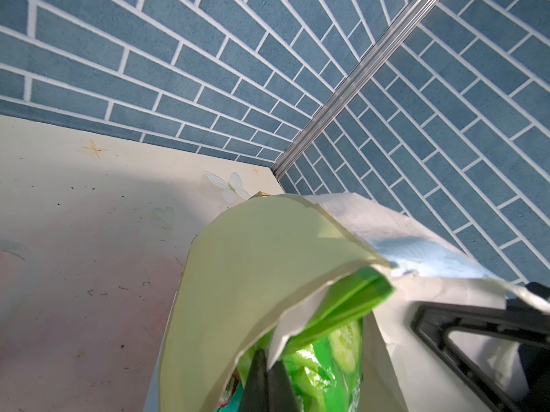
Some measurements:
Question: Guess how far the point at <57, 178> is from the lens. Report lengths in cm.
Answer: The camera is 28.1 cm from the point at <57, 178>.

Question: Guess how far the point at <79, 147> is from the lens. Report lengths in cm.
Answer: The camera is 32.6 cm from the point at <79, 147>.

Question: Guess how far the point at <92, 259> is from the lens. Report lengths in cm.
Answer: The camera is 25.2 cm from the point at <92, 259>.

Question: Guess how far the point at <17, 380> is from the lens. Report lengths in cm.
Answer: The camera is 16.4 cm from the point at <17, 380>.

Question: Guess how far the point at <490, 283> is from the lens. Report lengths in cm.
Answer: The camera is 10.4 cm from the point at <490, 283>.

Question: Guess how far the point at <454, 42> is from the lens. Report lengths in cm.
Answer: The camera is 53.4 cm from the point at <454, 42>.

